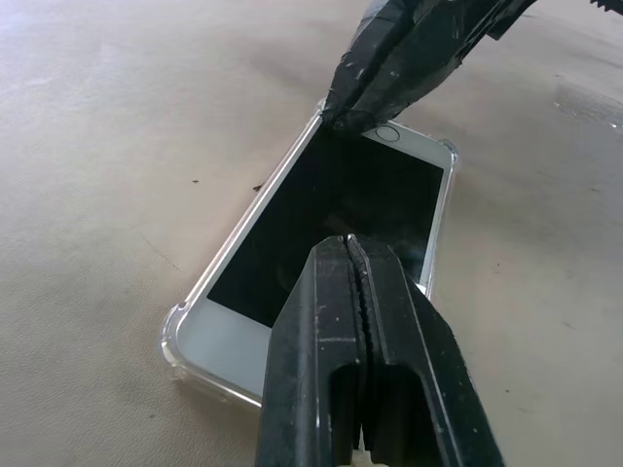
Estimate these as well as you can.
camera proximity the surface at (427, 180) vs the surface at (596, 353)	The surface at (596, 353).
depth to the surface at (403, 95)	12.6 centimetres.
sensor-to-surface at (539, 234) distance	14.1 centimetres.
farther of the surface at (521, 194) and the surface at (361, 108)	The surface at (521, 194).
